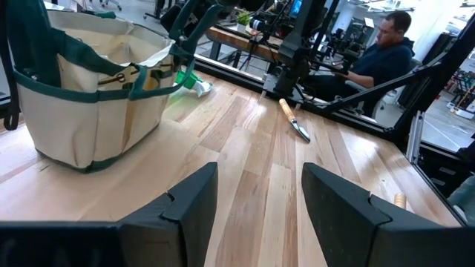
1. How far sideways must you move the gripper to be aligned with the bag at [96, 70]? [inches]
5.7 left
2. By how much should the gripper move forward to bring its tips level with the bag at [96, 70]? [inches]
5.3
3. According to the camera on the gripper, do we move up or down to point at the bag at [96, 70]?
up
